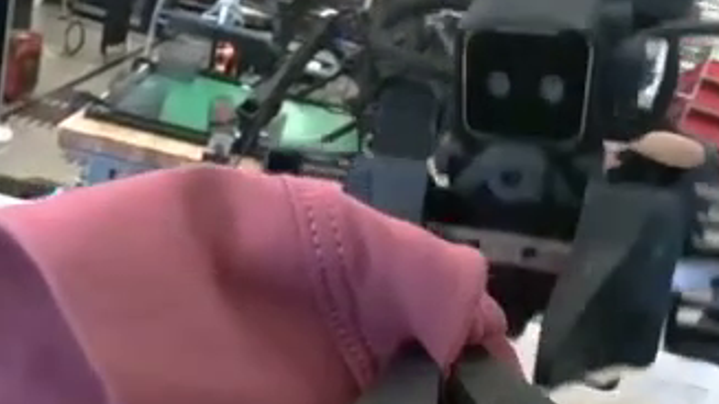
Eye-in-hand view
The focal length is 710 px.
The maroon garment at (385,328): less than 3.3 in from camera?
[A] Yes [B] No
Answer: [B]
The spot at (528,225): less than 20 in from camera?
[A] Yes [B] No
Answer: [A]
The spot at (460,185): less than 5.2 in from camera?
[A] No [B] Yes
Answer: [A]
The spot at (262,236): less than 7.8 in from camera?
[A] No [B] Yes
Answer: [B]
The spot at (78,319): less than 2.4 in from camera?
[A] Yes [B] No
Answer: [B]
The spot at (185,84): less than 69 in from camera?
[A] Yes [B] No
Answer: [B]
Judging from the image, how far is the spot at (185,84) from the spot at (262,236)?
[A] 158.5 in [B] 46.7 in [C] 86.1 in [D] 25.4 in
Answer: [C]
